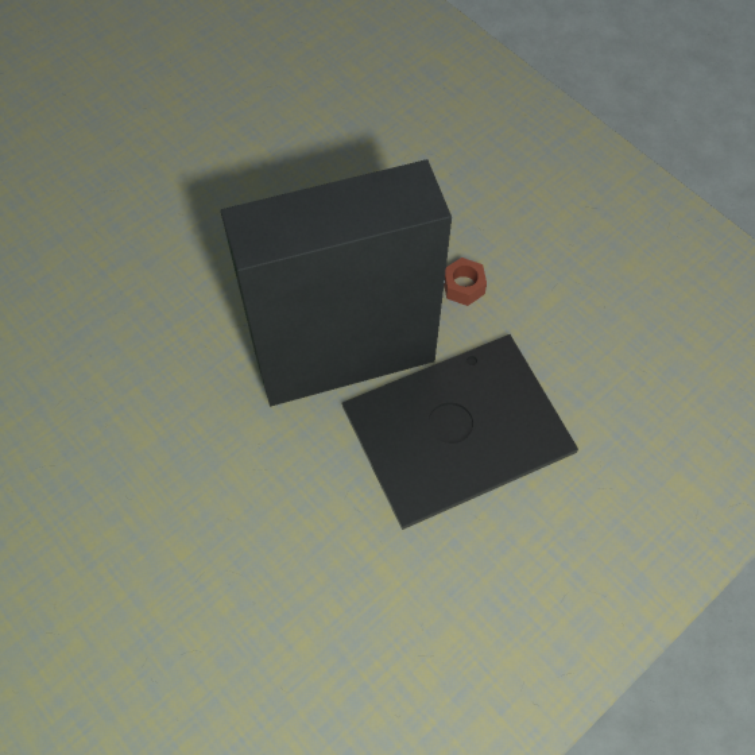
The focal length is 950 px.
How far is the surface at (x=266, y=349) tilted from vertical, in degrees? about 0°
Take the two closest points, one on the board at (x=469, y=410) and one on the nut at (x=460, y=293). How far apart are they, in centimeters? about 4.9 cm
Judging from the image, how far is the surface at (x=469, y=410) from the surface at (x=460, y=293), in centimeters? about 12.1 cm
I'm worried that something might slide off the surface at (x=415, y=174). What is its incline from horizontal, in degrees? about 0°
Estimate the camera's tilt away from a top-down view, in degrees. about 27°
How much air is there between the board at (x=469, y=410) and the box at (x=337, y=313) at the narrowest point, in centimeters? about 0.6 cm
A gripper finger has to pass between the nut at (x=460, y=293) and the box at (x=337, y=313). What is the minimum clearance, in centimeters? about 3.4 cm
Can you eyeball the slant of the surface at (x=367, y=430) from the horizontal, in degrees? about 0°
